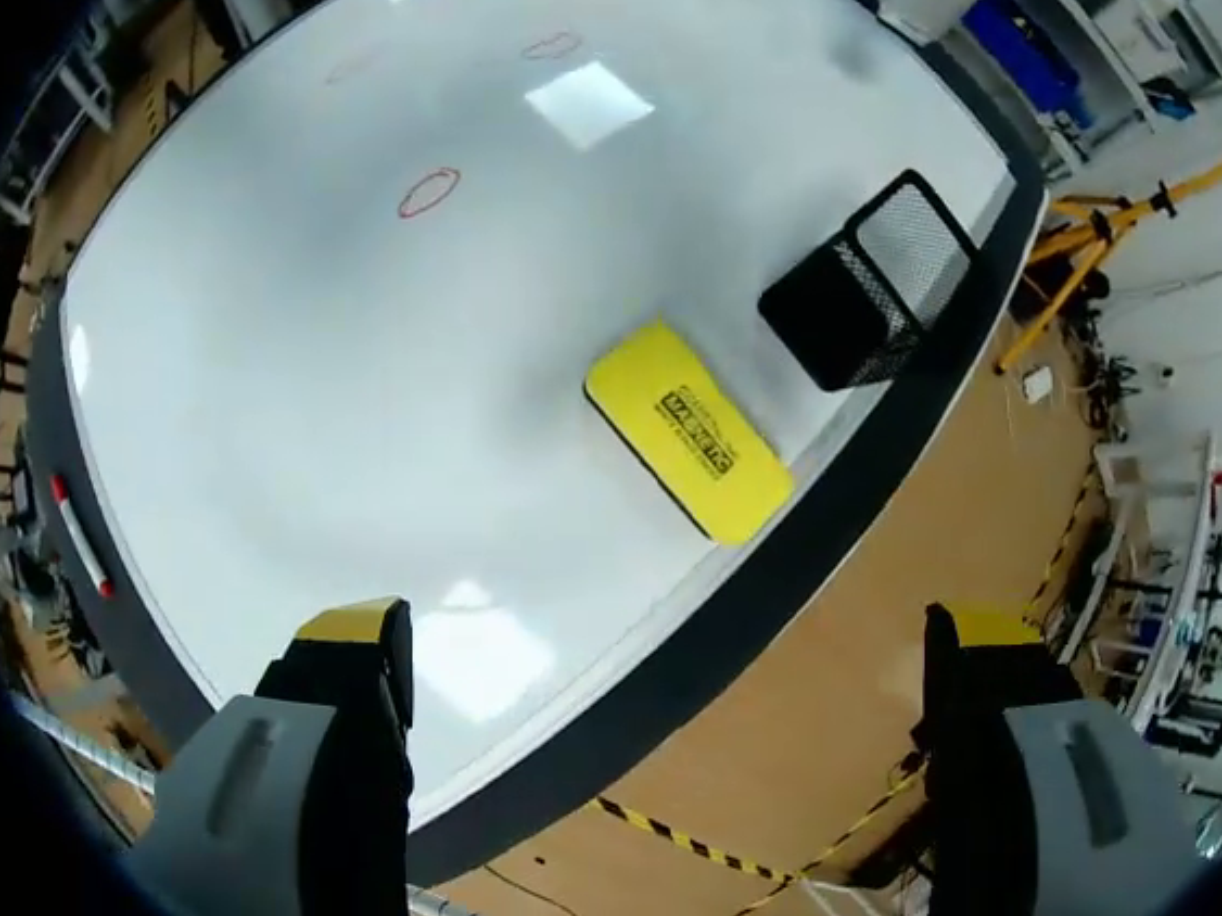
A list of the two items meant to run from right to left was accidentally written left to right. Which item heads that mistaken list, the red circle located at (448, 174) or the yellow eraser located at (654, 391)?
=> the red circle
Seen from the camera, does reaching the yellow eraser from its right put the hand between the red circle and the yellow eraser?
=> no
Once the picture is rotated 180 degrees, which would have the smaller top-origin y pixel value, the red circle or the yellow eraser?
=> the yellow eraser
